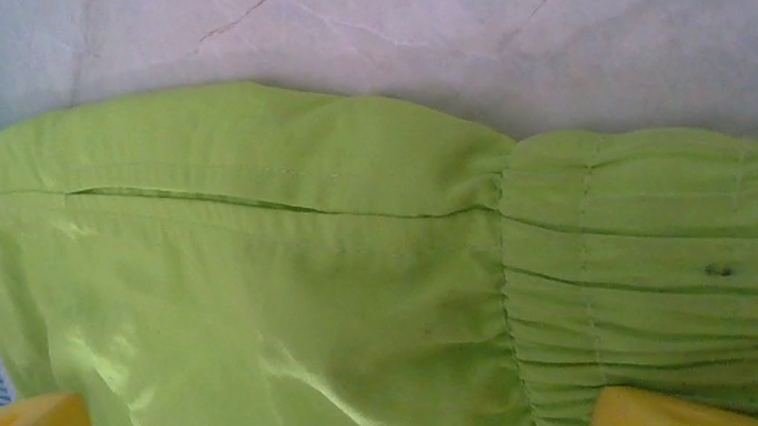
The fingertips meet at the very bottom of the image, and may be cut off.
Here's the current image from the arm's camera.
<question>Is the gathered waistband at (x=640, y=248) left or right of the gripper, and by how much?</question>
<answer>right 0.046 m</answer>
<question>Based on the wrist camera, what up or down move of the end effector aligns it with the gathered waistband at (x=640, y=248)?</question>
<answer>up 0.029 m</answer>
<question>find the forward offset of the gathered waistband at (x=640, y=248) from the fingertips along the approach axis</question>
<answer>0.007 m</answer>
